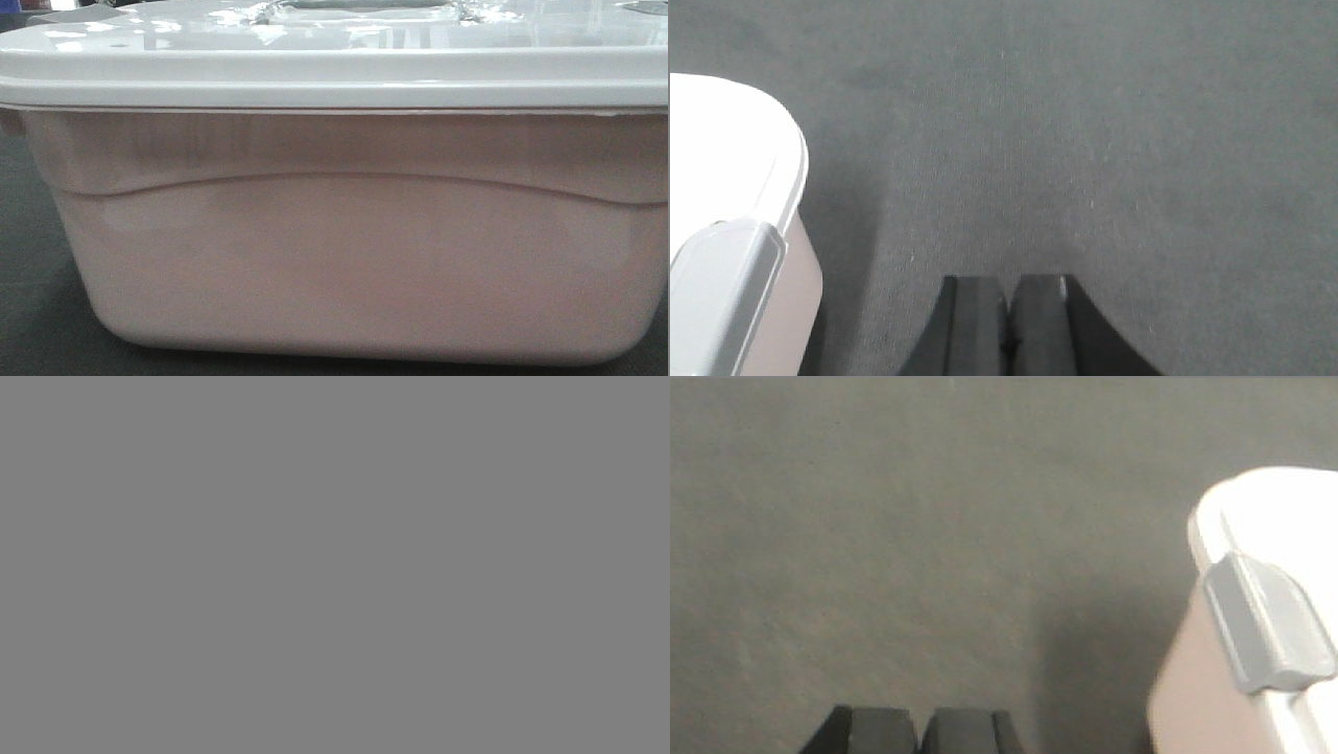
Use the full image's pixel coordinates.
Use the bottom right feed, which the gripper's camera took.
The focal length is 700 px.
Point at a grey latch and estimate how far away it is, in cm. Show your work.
Location: (1266, 626)
Opposite edges: (1220, 638), (1311, 604)
Apparent span = sqrt((1311 - 1220)**2 + (638 - 604)**2) = 97 px
Real span ~ 3.6 cm
Depth = focal length * real span / apparent span = 700 * 3.6 / 97 = 26.0 cm
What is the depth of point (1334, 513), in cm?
32.6
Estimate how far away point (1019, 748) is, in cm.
10.3
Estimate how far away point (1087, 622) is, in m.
0.48
